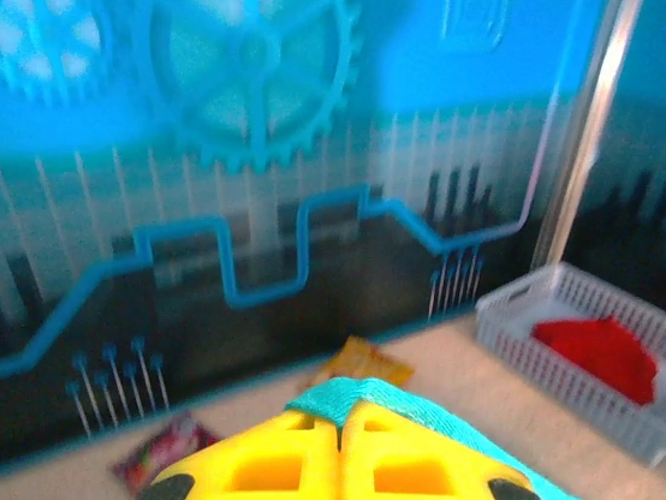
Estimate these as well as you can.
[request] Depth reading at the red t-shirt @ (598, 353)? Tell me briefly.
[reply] Roughly 27.7 in from the viewpoint.
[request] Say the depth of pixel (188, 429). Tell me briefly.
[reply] About 24.8 in.
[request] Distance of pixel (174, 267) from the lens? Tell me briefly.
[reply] Somewhere near 24.3 in.
